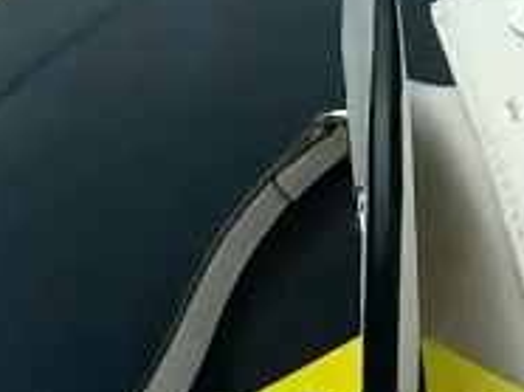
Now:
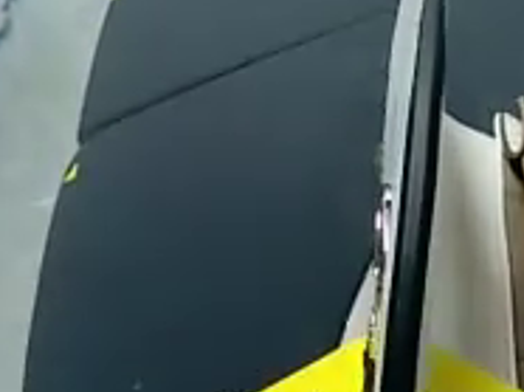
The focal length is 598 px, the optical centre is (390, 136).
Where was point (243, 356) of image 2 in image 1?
[164, 332]
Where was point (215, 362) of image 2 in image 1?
[129, 349]
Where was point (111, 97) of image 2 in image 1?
out of view
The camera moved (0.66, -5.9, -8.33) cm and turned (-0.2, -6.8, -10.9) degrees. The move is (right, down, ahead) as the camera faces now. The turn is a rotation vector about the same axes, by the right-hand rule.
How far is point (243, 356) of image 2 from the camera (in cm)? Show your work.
In image 1: (164, 332)
Lens distortion: too large to triangulate
Estimated depth ≈ 29.1 cm
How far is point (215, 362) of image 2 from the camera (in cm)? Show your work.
In image 1: (129, 349)
Lens distortion: too large to triangulate
Estimated depth ≈ 29.3 cm
